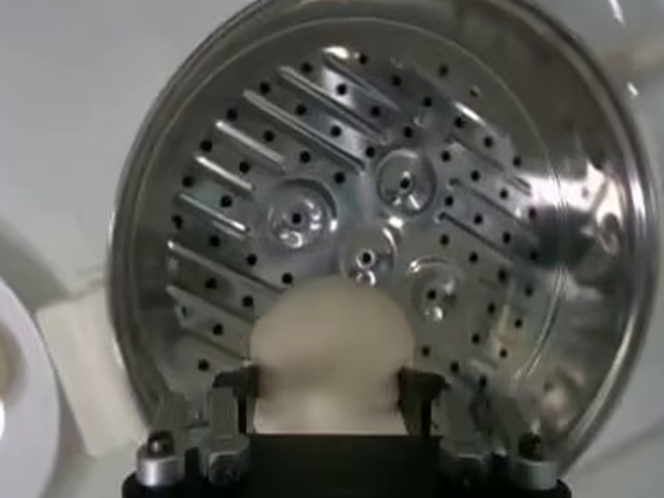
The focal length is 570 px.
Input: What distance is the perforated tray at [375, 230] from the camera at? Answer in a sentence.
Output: The z-distance from the camera to the perforated tray at [375, 230] is 35.5 cm.
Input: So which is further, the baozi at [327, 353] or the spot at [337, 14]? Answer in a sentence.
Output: Comparing the baozi at [327, 353] with the spot at [337, 14], the object at greater depth is the spot at [337, 14].
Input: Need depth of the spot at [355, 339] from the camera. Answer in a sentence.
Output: The depth of the spot at [355, 339] is 23.5 cm.
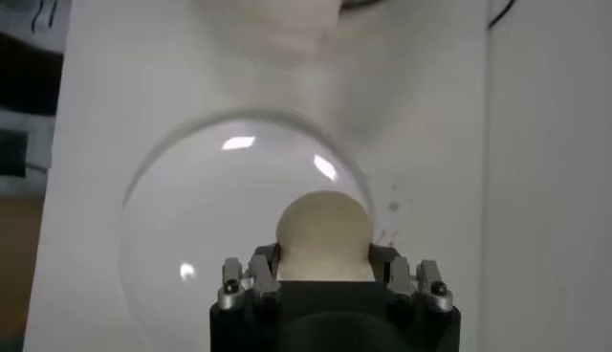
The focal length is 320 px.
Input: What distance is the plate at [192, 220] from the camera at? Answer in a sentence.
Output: The z-distance from the camera to the plate at [192, 220] is 39.5 cm.
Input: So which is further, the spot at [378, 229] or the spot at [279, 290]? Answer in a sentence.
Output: Comparing the spot at [378, 229] with the spot at [279, 290], the object at greater depth is the spot at [378, 229].
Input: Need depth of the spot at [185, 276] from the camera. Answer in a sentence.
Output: The depth of the spot at [185, 276] is 39.0 cm.
